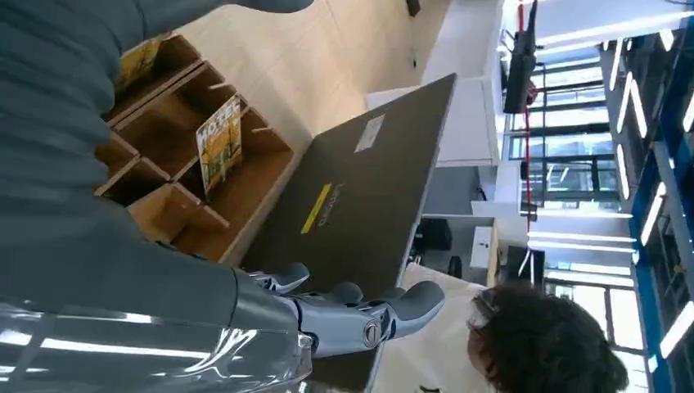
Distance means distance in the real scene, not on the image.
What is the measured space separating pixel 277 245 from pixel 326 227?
0.07 m

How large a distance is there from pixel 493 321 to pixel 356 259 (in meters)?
0.40

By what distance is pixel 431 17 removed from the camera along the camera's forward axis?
1157mm

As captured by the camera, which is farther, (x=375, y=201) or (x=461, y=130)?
(x=461, y=130)

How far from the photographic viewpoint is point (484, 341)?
604 mm

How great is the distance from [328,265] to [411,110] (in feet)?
0.71

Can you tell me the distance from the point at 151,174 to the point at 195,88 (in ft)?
0.35

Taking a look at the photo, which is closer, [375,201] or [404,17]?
[375,201]

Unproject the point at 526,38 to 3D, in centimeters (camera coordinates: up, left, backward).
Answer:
(33.1, -36.7, -72.0)

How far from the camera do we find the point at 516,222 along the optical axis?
295.4 centimetres

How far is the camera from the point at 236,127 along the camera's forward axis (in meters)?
0.30

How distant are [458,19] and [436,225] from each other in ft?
6.89

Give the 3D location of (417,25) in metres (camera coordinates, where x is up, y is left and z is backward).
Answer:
(0.510, -0.205, -1.034)

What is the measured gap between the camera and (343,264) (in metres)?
0.31

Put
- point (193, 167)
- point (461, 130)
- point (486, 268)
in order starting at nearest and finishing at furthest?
point (193, 167) < point (461, 130) < point (486, 268)

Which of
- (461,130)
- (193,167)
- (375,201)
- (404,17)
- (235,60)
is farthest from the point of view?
(404,17)

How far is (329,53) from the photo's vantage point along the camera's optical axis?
0.62m

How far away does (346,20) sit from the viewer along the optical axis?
0.66 meters

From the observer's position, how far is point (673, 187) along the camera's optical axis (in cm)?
354.9

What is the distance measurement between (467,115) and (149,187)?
585 millimetres

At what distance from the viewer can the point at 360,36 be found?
2.352 ft

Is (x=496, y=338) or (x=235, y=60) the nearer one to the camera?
(x=235, y=60)

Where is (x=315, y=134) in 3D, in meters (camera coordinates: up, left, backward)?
(0.108, 0.054, -0.592)
